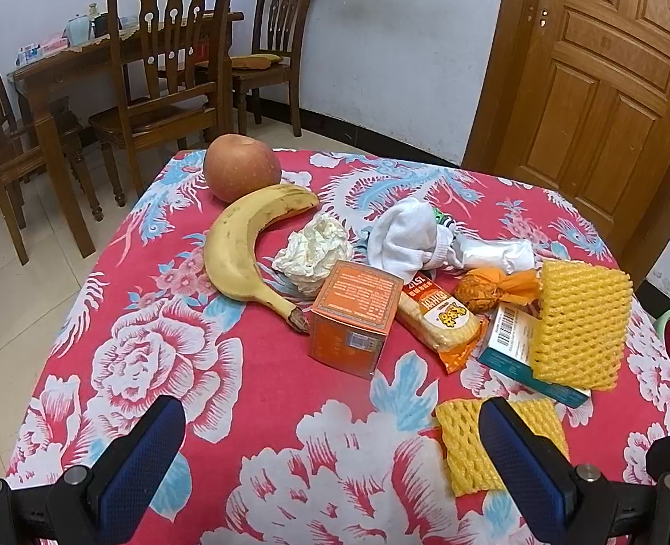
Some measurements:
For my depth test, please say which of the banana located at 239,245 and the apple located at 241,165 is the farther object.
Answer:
The apple
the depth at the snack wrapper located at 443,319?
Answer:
8.7 inches
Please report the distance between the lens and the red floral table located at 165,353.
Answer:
8.2 inches
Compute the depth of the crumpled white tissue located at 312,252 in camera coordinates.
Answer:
9.1 inches
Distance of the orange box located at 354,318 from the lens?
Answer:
7.4 inches
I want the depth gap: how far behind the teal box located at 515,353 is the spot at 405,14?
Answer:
40.4 inches
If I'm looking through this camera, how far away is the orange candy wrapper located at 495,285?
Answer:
9.8 inches
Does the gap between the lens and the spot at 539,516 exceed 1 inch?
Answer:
Yes
